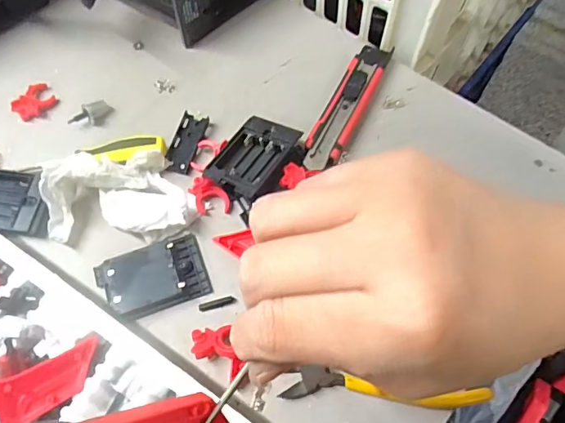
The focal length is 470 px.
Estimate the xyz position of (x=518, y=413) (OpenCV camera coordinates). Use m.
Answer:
(0.250, 0.214, 0.494)

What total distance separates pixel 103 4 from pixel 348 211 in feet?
1.613

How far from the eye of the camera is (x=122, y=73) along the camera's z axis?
479 millimetres

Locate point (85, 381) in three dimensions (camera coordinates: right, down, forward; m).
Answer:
(-0.132, 0.114, 0.316)

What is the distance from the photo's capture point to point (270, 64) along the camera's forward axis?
483 millimetres

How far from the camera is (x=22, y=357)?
32.4 cm

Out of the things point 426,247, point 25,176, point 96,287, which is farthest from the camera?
point 25,176

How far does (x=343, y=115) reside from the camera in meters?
0.445

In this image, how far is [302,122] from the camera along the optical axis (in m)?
0.443

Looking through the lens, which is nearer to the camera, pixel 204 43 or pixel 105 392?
pixel 105 392

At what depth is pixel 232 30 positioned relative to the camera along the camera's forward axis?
1.656 ft

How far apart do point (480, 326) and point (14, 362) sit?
1.024 feet

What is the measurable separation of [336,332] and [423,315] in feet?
0.079

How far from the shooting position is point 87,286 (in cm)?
37.6

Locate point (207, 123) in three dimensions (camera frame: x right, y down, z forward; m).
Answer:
(-0.070, -0.083, 0.442)

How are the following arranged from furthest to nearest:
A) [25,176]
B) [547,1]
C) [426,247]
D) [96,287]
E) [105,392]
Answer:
[547,1] → [25,176] → [96,287] → [105,392] → [426,247]

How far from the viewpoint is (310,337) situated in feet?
0.437

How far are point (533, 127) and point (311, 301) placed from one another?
1399 mm

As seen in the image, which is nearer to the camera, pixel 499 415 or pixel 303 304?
pixel 303 304

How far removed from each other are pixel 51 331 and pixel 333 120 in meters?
0.292

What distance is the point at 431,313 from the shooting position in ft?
0.397
